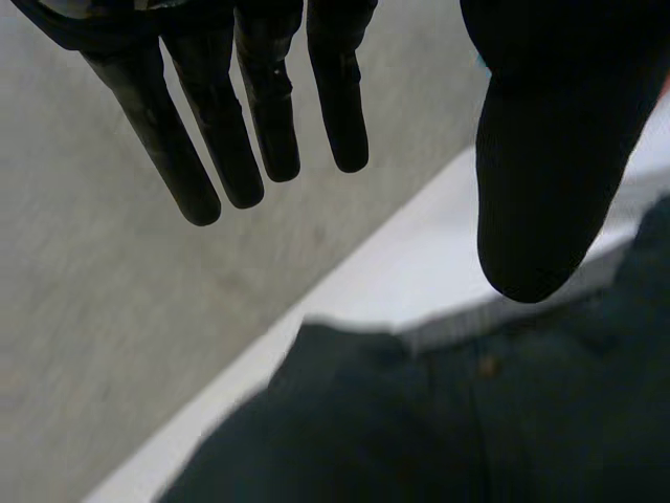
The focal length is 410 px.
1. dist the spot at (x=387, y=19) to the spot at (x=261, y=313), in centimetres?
around 67.7 centimetres
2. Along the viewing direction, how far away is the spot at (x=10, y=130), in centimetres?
around 56.2 centimetres
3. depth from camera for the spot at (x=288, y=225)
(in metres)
around 0.745 metres
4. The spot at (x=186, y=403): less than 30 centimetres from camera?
no
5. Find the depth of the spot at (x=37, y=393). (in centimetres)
around 55.8 centimetres
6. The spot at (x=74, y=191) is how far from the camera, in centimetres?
around 59.3 centimetres
